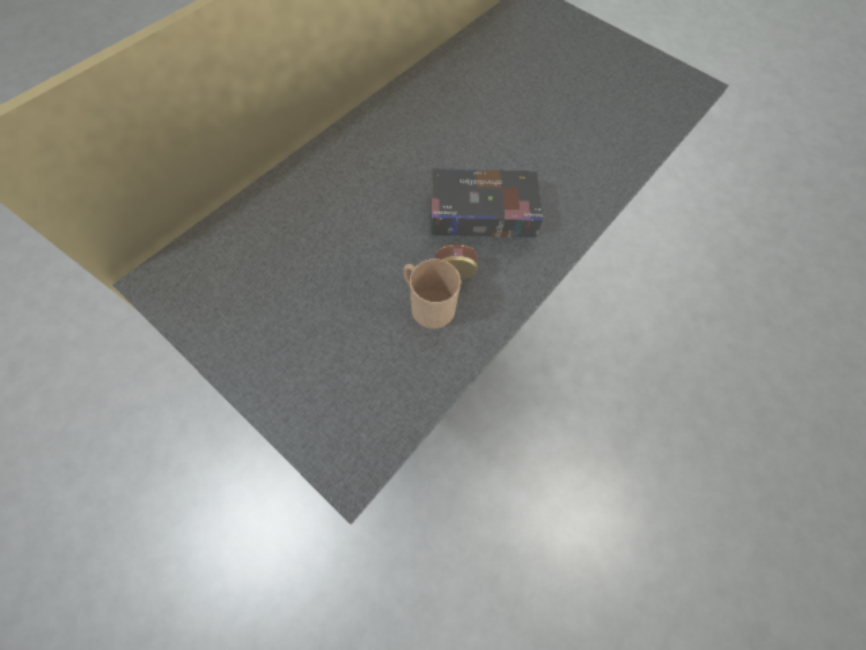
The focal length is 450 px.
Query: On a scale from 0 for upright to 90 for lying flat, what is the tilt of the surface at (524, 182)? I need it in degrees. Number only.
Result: 90
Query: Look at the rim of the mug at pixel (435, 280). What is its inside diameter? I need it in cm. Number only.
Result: 8.6
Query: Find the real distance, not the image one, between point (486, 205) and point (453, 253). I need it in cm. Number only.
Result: 15.5
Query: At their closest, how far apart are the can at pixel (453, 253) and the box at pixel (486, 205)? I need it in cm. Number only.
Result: 7.7
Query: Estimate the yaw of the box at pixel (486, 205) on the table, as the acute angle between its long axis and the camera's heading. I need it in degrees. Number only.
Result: 86
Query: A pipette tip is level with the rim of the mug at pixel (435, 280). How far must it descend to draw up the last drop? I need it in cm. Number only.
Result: 10.7
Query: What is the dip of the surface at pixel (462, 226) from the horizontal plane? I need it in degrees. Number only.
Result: 90
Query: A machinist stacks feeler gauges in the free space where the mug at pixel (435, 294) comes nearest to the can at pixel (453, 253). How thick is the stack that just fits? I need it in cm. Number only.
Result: 2.0
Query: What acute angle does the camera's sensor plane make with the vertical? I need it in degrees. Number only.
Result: 65
